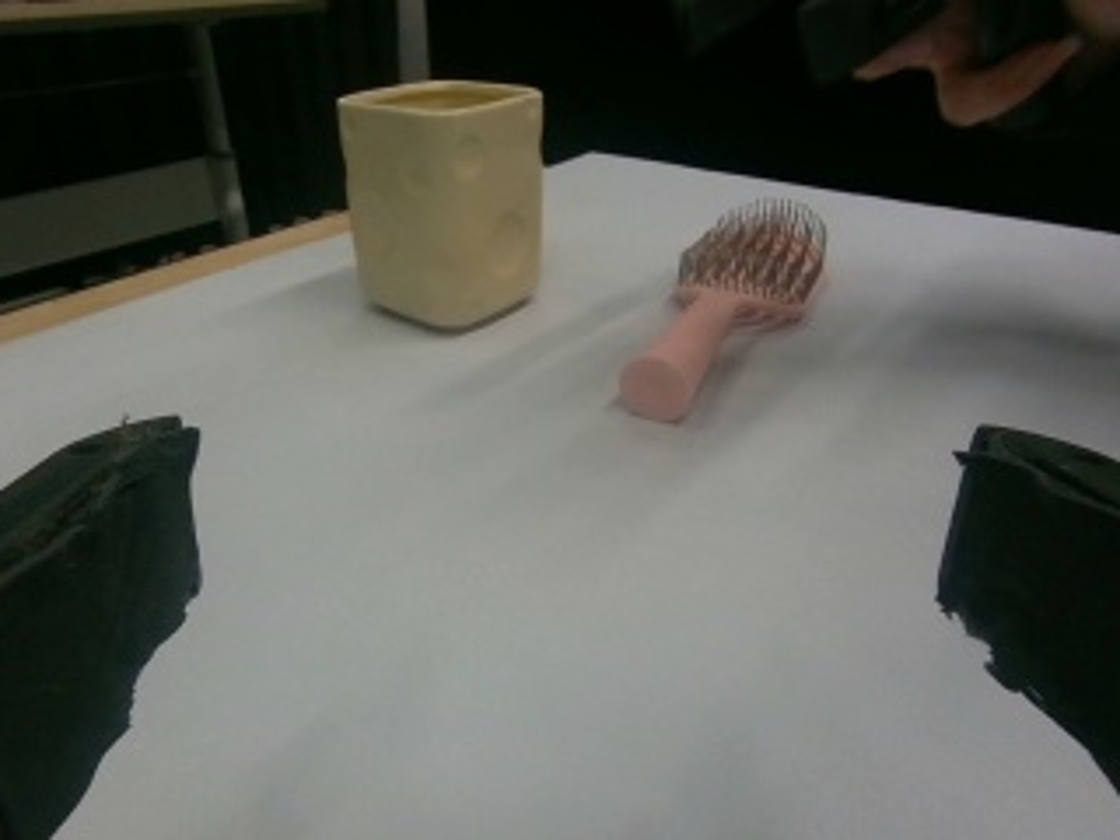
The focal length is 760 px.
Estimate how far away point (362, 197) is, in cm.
38.3
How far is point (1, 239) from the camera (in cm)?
155.9
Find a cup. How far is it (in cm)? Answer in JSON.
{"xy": [442, 159], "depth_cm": 34.4}
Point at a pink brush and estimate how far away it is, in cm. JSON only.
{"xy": [750, 267], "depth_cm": 39.9}
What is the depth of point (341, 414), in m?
0.33
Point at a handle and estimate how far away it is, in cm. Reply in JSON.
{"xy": [663, 376], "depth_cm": 30.9}
